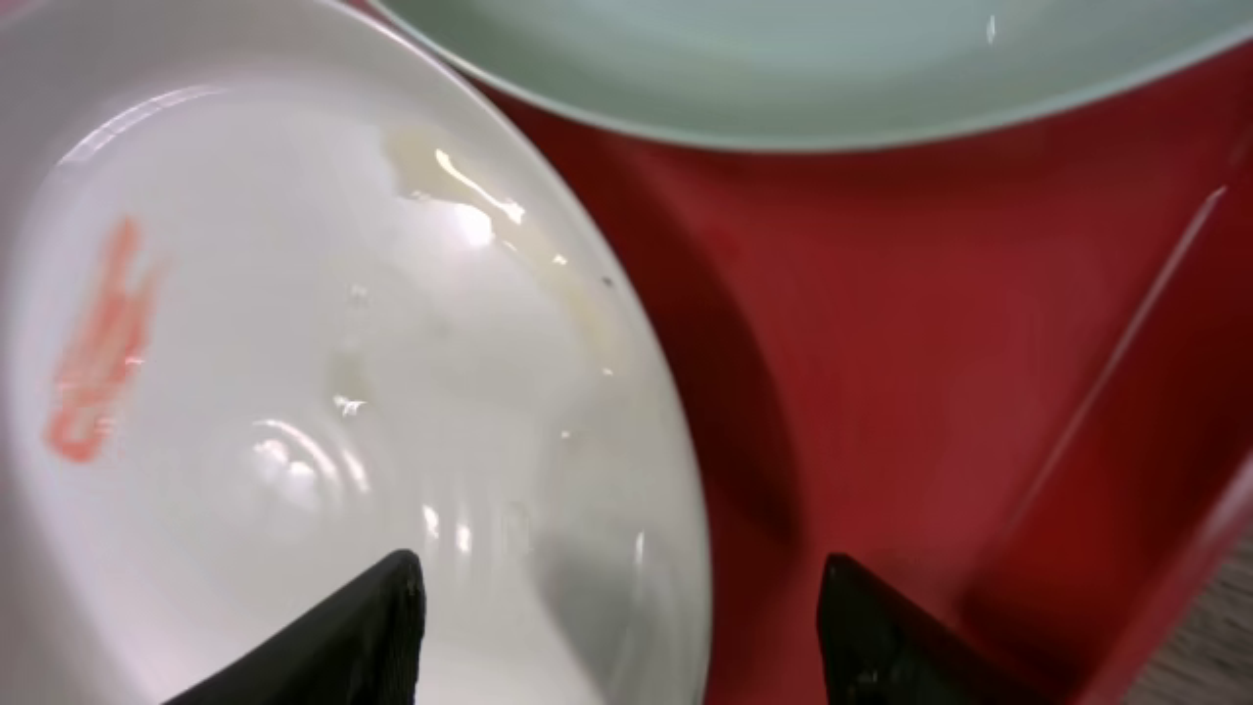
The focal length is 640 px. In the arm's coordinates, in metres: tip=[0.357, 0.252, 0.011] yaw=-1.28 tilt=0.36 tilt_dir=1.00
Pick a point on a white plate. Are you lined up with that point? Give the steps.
White plate: pixel (367, 384)
Going straight down, the gripper lands at: (638, 544)
Error right in the picture: about -0.052 m
Error up in the picture: about 0.024 m
Picture right, in the arm's axes = (cos(yaw), sin(yaw)) = (cos(-1.28), sin(-1.28)) = (0.287, -0.958)
Picture up, in the arm's axes = (-sin(yaw), cos(yaw)) = (0.958, 0.287)
Move = error right * picture right + error up * picture up = -0.052 * (0.287, -0.958) + 0.024 * (0.958, 0.287) = (0.008, 0.057) m
New position = tip + move = (0.357, 0.252) + (0.008, 0.057) = (0.365, 0.309) m
Distance to move = sqrt(0.008^2 + 0.057^2) = 0.058 m
Lined up (within 0.02 m)? 0.058 >= 0.02, so no
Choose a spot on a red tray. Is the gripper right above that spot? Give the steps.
Red tray: pixel (950, 312)
Going straight down, the gripper lands at: (638, 544)
Error right in the picture: about 0.046 m
Error up in the picture: about 0.041 m
Picture right, in the arm's axes = (cos(yaw), sin(yaw)) = (cos(-1.28), sin(-1.28)) = (0.287, -0.958)
Picture up, in the arm's axes = (-sin(yaw), cos(yaw)) = (0.958, 0.287)
Move = error right * picture right + error up * picture up = 0.046 * (0.287, -0.958) + 0.041 * (0.958, 0.287) = (0.052, -0.032) m
New position = tip + move = (0.357, 0.252) + (0.052, -0.032) = (0.409, 0.220) m
Distance to move = sqrt(0.052^2 + (-0.032)^2) = 0.061 m
Lined up (within 0.02 m)? 0.061 >= 0.02, so no
